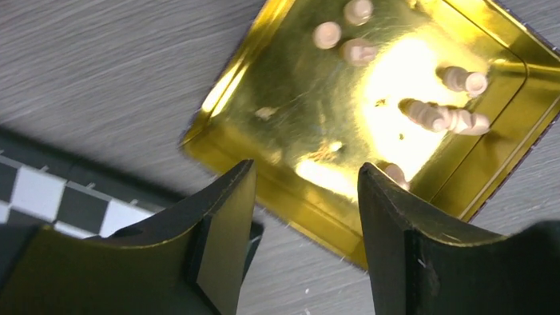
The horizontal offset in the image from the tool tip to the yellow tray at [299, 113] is 0.5 cm left.
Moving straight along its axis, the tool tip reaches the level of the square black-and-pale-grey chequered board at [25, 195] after 3.7 cm.
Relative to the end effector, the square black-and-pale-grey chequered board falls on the left.
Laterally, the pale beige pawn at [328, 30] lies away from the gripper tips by 1.3 cm right.
